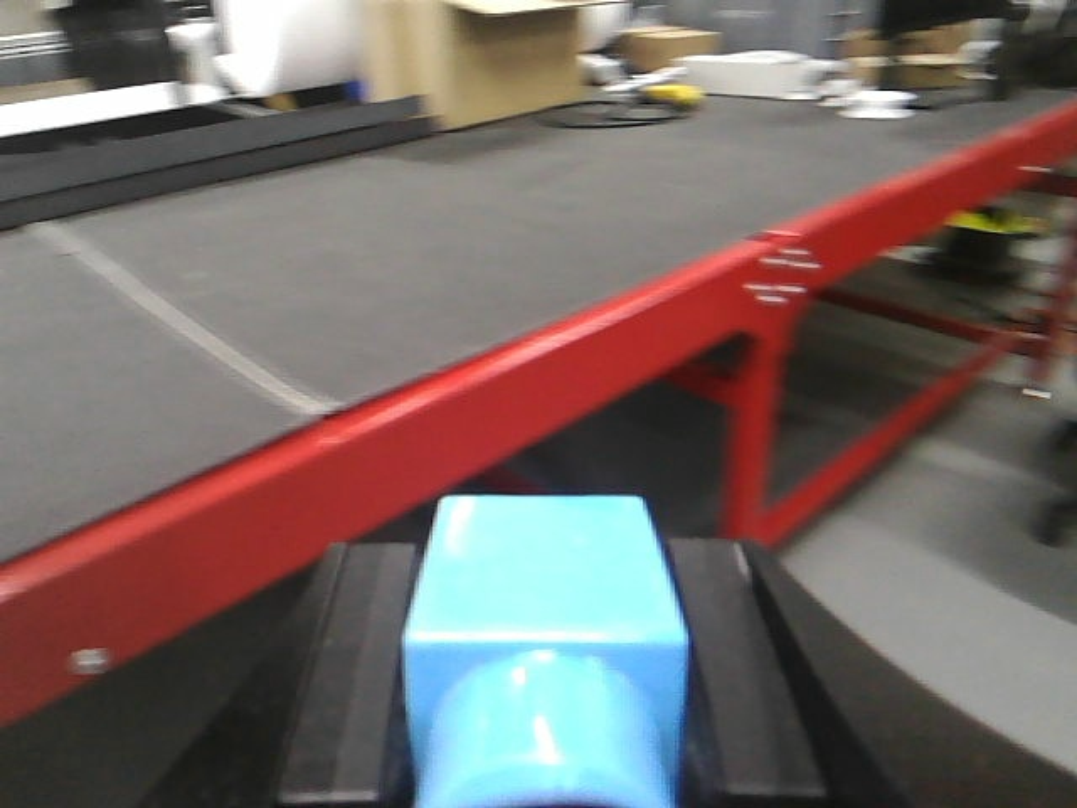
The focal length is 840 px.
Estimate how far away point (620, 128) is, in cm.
169.8
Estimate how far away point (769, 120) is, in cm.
170.1
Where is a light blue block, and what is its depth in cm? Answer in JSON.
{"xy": [549, 590], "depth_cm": 9.9}
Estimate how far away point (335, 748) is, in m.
0.081
